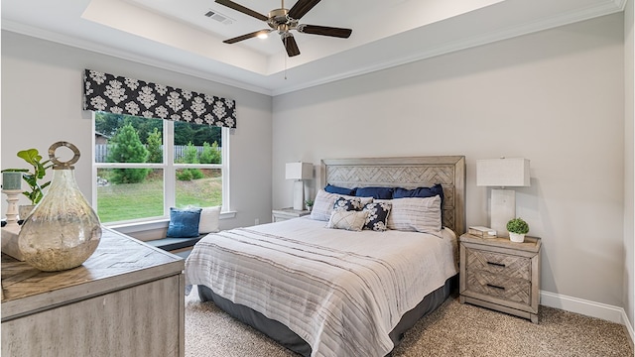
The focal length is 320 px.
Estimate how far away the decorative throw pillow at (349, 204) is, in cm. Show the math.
Edges: (334, 203), (362, 205)
Actual size: about 32.4 cm
Size in the image = sqrt((362 - 334)^2 + (205 - 203)^2) = 28 px
Distance = focal length * actual size / size in the image = 320 * 32.4 / 28 = 370.3 cm
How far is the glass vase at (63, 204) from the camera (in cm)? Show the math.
Edges: (78, 148), (36, 269)
Actual size: about 38.5 cm
Size in the image = sqrt((78 - 36)^2 + (269 - 148)^2) = 128 px
Distance = focal length * actual size / size in the image = 320 * 38.5 / 128 = 96.2 cm
